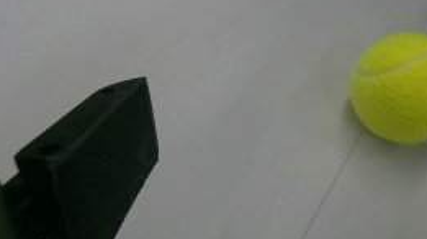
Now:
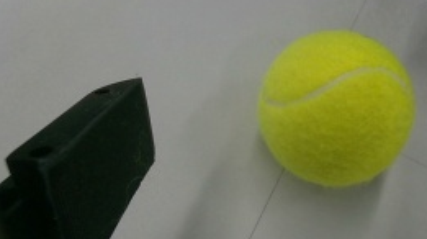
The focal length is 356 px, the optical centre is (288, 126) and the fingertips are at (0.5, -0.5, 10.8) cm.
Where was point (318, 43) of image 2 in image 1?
[401, 37]
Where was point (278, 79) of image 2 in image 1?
[372, 60]
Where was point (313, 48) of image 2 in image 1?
[398, 40]
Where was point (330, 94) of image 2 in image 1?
[411, 68]
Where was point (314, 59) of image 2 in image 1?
[400, 46]
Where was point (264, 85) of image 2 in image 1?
[358, 66]
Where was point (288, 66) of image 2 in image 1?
[380, 51]
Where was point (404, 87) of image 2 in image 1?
out of view
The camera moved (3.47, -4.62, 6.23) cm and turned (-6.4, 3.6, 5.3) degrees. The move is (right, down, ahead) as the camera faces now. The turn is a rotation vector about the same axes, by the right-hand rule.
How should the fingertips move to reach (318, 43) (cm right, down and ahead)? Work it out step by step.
In image 1: (401, 37)
Lens distortion: small
Without the rotation = (401, 37) rotated by (6.4, -3.6, -5.3) degrees = (370, -14)
Disparity in y = -14 - 43 = -57 px
Pixels from centre = -14 - 126 = -140 px
Depth = (focal length × move down - pixels from centre × move ahead) / disparity = (356 × (-4.62) - (-140) × 6.23) / (-57) = (-1644.72 - (-872.2)) / (-57) = -772.52 / (-57) = 13.6 cm
Right of the camera = (x - centre x) × depth / focal length = (318 - 288) × 13.6 / 356 = 1.1 cm
Down from the camera = (y - centre y) × depth / focal length = (43 - 126) × 13.6 / 356 = -3.2 cm
Offset = (right, down, depth) - fingertips = (1.1, -3.2, 13.6) - (0.5, -0.5, 10.8) = (0.6, -2.7, 2.8) cm
Would the fingertips close on that exact spot? no
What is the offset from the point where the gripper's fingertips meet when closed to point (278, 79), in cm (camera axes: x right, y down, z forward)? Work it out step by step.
In image 1: (372, 60)
Lens distortion: small
Without the rotation = (372, 60) rotated by (6.4, -3.6, -5.3) degrees = (342, 12)
Disparity in y = 12 - 79 = -67 px
Pixels from centre = 12 - 126 = -114 px
Depth = (focal length × move down - pixels from centre × move ahead) / disparity = (356 × (-4.62) - (-114) × 6.23) / (-67) = (-1644.72 - (-710.22)) / (-67) = -934.5 / (-67) = 13.9 cm
Right of the camera = (x - centre x) × depth / focal length = (278 - 288) × 13.9 / 356 = -0.4 cm
Down from the camera = (y - centre y) × depth / focal length = (79 - 126) × 13.9 / 356 = -1.8 cm
Offset = (right, down, depth) - fingertips = (-0.4, -1.8, 13.9) - (0.5, -0.5, 10.8) = (-0.9, -1.3, 3.1) cm
Would the fingertips close on that exact spot? no
